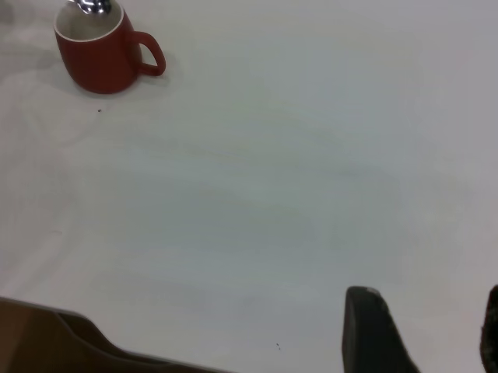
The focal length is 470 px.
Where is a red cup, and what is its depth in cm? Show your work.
Pixel: (99, 48)
Endpoints: (62, 59), (134, 31)
Apparent size = √((134 − 62)² + (59 − 31)²) = 77 px
True size ≈ 9.1 cm
Depth = focal length × true size ÷ apparent size = 470 × 9.1 ÷ 77 = 55.5 cm
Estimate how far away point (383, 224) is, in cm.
50.1
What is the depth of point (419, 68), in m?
0.603
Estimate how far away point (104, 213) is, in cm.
51.7
